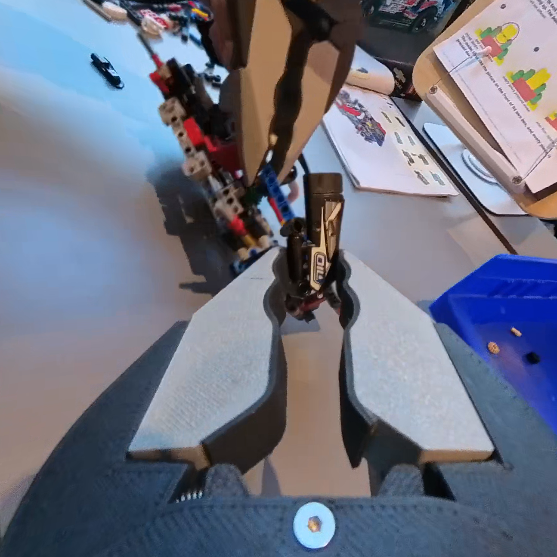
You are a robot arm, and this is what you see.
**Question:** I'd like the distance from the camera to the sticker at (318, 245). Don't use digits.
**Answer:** thirteen centimetres

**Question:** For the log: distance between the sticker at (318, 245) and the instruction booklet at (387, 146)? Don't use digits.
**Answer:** forty-five centimetres

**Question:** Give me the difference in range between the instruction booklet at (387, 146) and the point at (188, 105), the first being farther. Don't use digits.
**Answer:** twenty-five centimetres

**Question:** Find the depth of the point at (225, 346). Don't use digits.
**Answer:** nine centimetres

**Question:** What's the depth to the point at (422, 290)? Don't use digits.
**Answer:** thirty-six centimetres

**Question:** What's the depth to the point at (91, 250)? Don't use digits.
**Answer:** twenty-six centimetres

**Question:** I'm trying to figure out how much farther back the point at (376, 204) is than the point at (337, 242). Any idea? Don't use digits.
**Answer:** twenty-nine centimetres

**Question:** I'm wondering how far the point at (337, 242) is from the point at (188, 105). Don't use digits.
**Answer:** twenty centimetres

